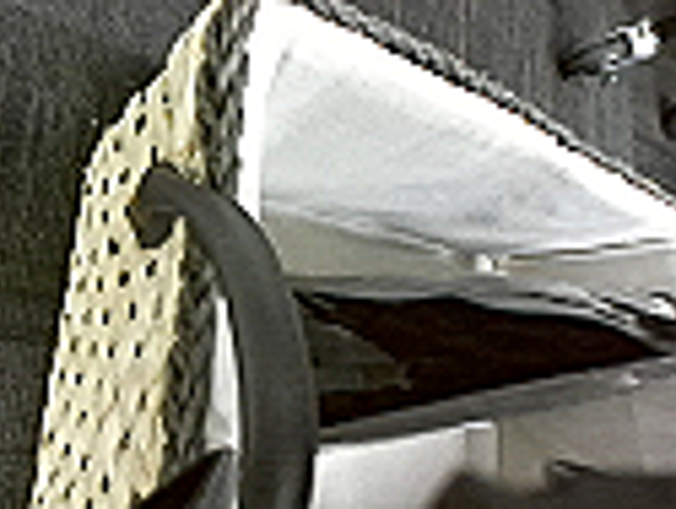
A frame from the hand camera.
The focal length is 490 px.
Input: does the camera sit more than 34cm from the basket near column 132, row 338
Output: no
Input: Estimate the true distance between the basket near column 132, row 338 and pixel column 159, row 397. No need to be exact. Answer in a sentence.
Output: The real-world distance between the basket near column 132, row 338 and pixel column 159, row 397 is approximately 3cm.
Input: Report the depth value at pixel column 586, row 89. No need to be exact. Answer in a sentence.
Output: Pixel column 586, row 89 has a depth from the camera of 72cm.
